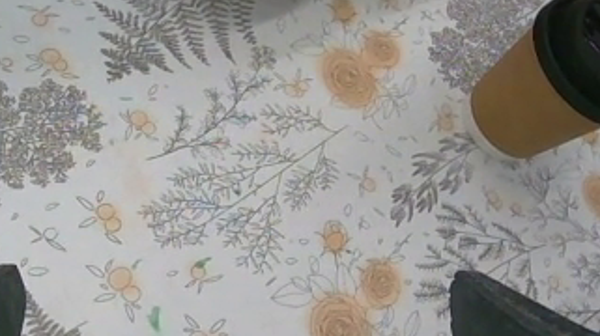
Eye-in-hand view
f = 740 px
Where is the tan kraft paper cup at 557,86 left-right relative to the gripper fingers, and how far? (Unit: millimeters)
186 mm right, roughly.
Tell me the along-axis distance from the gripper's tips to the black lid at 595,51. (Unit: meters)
Estimated 0.258 m.
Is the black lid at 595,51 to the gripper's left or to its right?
Right!
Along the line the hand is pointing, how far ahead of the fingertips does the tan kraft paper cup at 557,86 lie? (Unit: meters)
That'd be 0.245 m.
